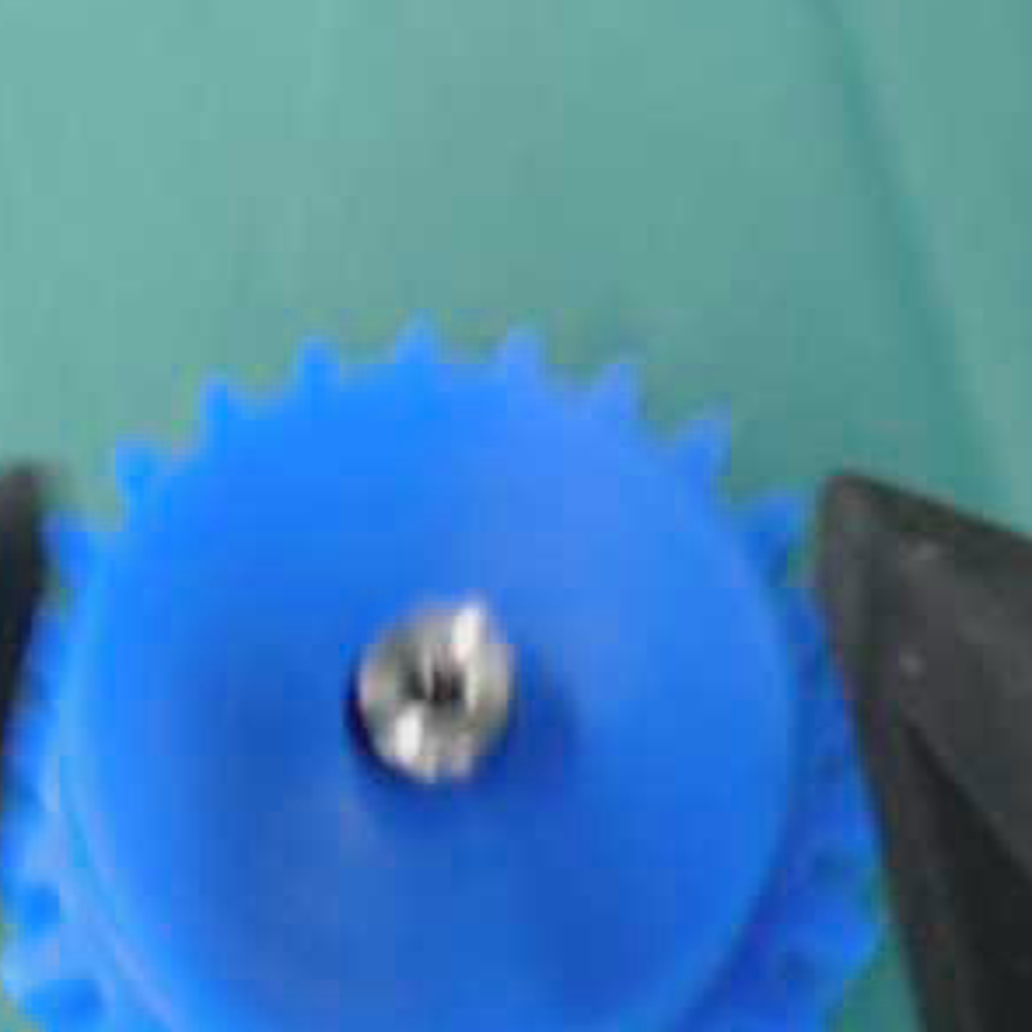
object width the shaft = 1.2 centimeters.
camera depth of the shaft = 17.7 centimeters.
